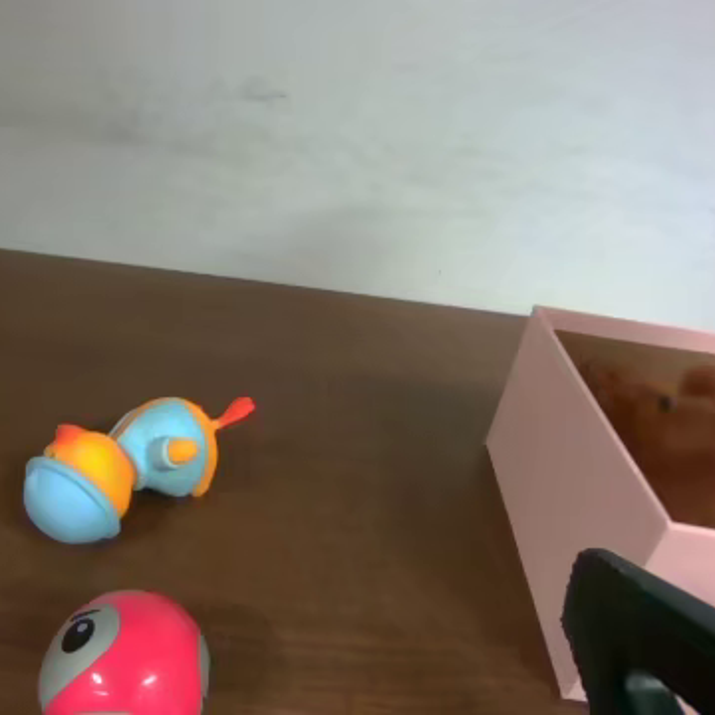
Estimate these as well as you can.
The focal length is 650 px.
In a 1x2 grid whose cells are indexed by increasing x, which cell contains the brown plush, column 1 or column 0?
column 1
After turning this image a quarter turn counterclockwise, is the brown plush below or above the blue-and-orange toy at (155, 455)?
above
